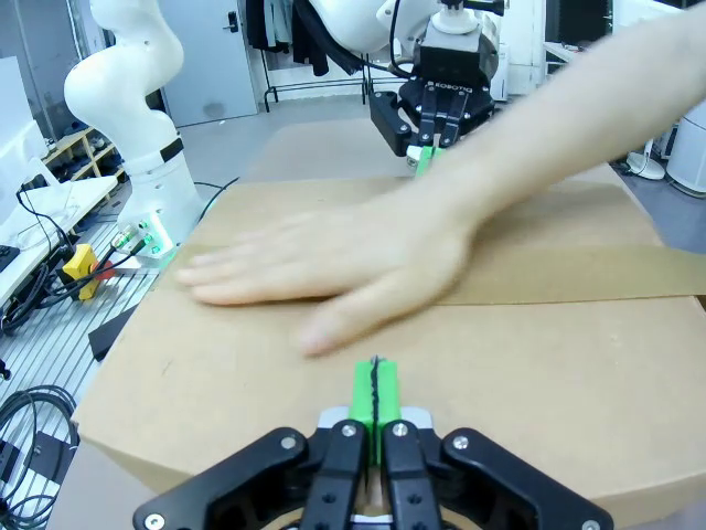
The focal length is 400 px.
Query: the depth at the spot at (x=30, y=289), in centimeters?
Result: 60 cm
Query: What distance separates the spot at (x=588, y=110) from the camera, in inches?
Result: 7 in
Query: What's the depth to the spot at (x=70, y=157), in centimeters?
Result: 239 cm
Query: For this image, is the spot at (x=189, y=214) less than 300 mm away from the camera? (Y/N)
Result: N
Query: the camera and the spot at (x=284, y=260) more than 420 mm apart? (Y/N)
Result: N
